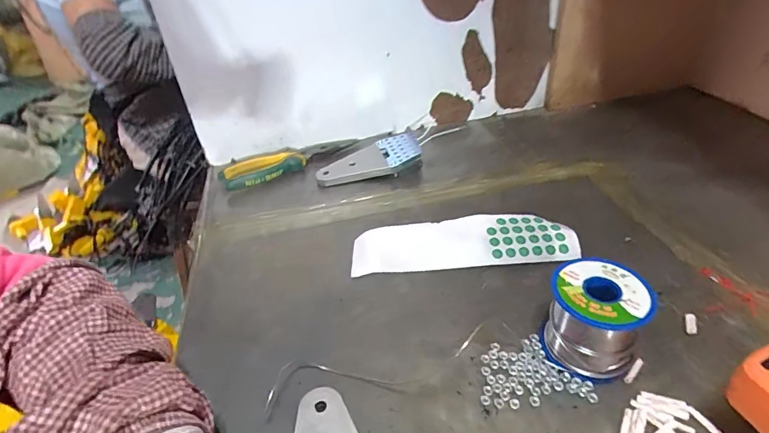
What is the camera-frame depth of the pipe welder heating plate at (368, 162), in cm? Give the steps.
Edges: (319, 186), (416, 138)
True size across the view ≈ 14.5 cm
Apparent size = √((416 − 319)² + (186 − 138)²) = 108 px
Focal length ≈ 420 px
Distance from the camera = focal length × true size / apparent size = 420 × 14.5 / 108 = 56.4 cm
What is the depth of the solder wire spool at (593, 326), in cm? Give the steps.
Edges: (600, 258), (600, 379)
True size across the view ≈ 9.0 cm
Apparent size = 379 − 258 = 121 px
Distance from the camera = focal length × true size / apparent size = 420 × 9.0 / 121 = 31.2 cm
